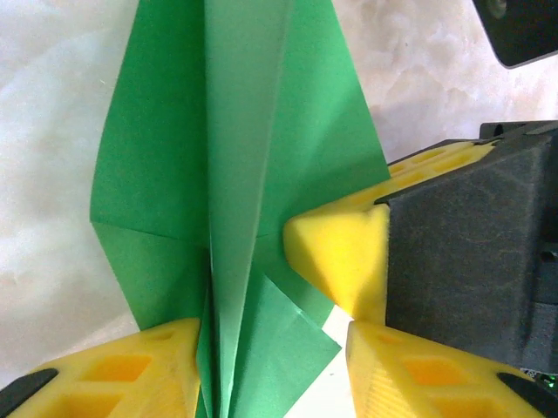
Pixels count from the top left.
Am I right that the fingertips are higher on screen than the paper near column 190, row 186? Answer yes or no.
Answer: No.
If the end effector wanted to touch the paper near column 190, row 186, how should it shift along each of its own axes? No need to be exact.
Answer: The gripper should go 2 centimeters to the left, 4 centimeters up and 2 centimeters forward.
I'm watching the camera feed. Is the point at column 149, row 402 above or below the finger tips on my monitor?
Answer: In the 2D image, the point at column 149, row 402 is below the finger tips.
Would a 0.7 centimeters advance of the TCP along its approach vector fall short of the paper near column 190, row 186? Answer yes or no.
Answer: yes
